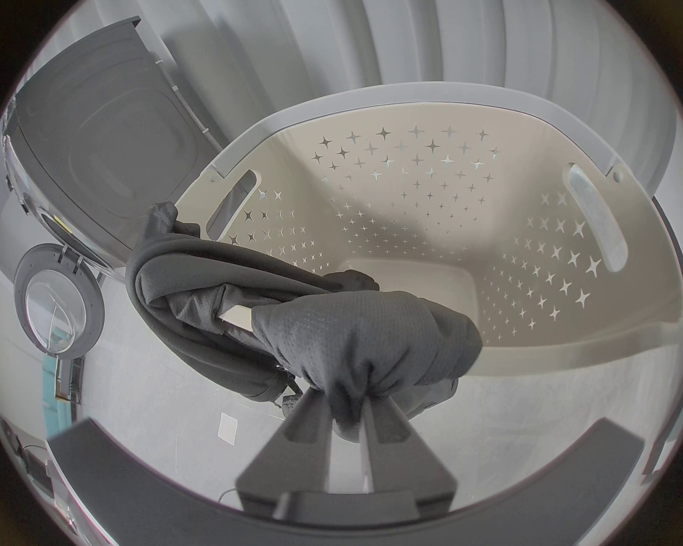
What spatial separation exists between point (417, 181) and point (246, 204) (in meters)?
0.238

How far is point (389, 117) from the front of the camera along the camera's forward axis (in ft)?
0.586

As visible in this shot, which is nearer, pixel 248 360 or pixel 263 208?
pixel 248 360

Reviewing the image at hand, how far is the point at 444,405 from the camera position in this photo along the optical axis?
0.271 metres

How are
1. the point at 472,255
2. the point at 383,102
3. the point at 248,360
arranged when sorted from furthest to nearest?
the point at 472,255 > the point at 383,102 > the point at 248,360

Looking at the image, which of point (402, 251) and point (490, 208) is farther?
point (402, 251)

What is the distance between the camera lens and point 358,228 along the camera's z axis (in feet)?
1.242

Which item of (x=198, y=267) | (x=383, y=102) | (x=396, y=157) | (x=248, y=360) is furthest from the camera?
(x=396, y=157)

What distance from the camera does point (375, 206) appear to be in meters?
0.313

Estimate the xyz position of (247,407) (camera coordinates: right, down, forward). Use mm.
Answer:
(-227, 326, 362)

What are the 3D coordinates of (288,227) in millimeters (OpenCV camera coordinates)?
(-86, -75, 297)

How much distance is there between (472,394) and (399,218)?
1.161ft

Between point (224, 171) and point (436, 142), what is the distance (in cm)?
25.9

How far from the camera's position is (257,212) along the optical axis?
0.237m

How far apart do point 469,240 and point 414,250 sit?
0.380ft

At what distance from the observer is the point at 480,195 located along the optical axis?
8.70 inches

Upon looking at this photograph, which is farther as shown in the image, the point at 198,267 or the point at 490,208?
the point at 490,208

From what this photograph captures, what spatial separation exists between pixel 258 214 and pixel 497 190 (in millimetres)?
333

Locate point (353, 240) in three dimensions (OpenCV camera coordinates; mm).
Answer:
(28, -73, 418)

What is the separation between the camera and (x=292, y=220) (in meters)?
0.300

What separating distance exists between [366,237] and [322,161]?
188 millimetres

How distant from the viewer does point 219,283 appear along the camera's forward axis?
9.4 cm

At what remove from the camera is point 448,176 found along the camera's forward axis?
218 millimetres
